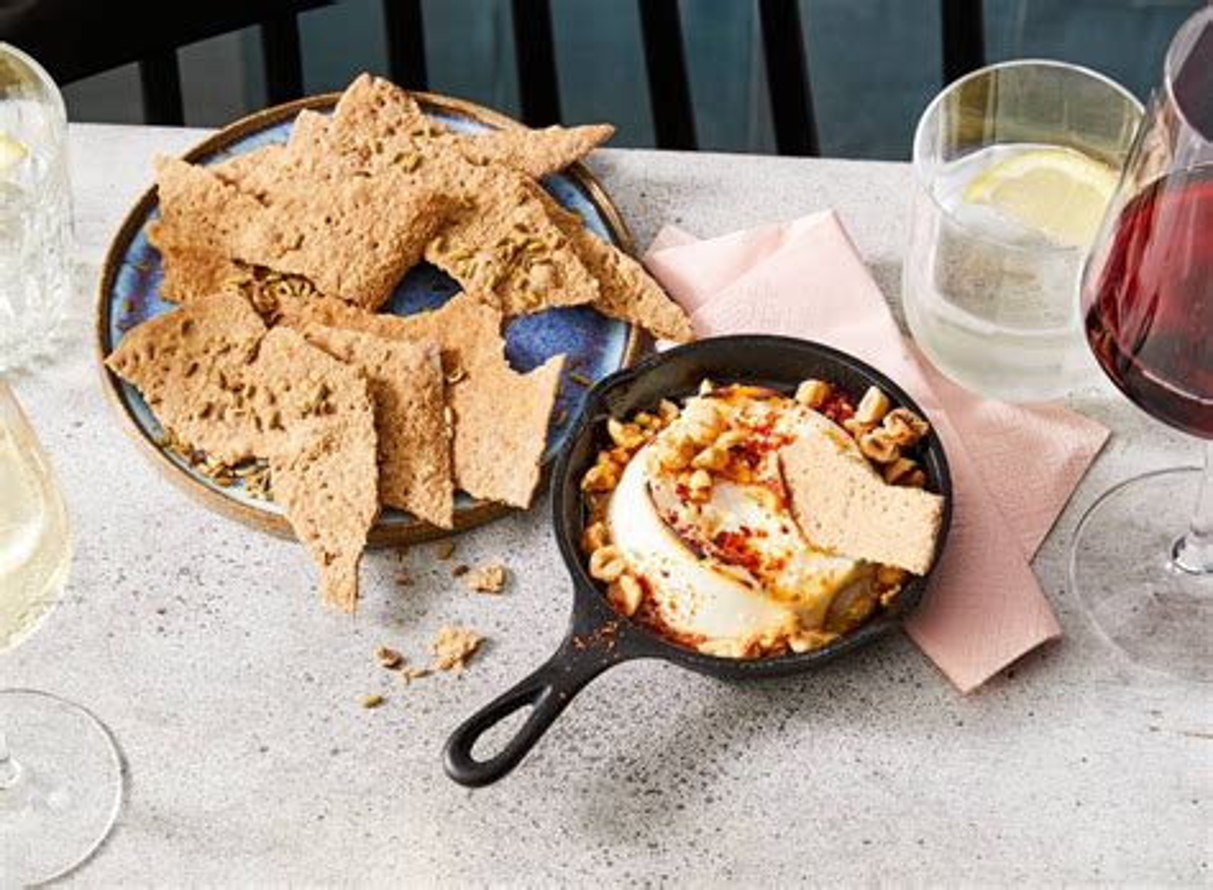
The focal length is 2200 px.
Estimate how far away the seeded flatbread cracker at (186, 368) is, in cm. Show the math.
Edge pixels: (220, 292), (220, 464)
Real size ≈ 9.8 cm
Size in the image = 464 - 292 = 172 px
Distance = focal length · real size / size in the image = 2200 · 9.8 / 172 = 125.3 cm
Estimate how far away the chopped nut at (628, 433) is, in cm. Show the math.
Edge pixels: (608, 433), (643, 433)
Real size ≈ 1.9 cm
Size in the image = 643 - 608 = 35 px
Distance = focal length · real size / size in the image = 2200 · 1.9 / 35 = 119.4 cm
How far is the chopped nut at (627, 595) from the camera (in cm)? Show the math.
Edge pixels: (615, 580), (639, 610)
Real size ≈ 2.0 cm
Size in the image = √((639 - 615)² + (610 - 580)²) = 38 px
Distance = focal length · real size / size in the image = 2200 · 2.0 / 38 = 115.8 cm
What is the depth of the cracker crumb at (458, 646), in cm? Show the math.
Edge pixels: (433, 641), (485, 641)
Real size ≈ 2.8 cm
Size in the image = 485 - 433 = 52 px
Distance = focal length · real size / size in the image = 2200 · 2.8 / 52 = 118.5 cm
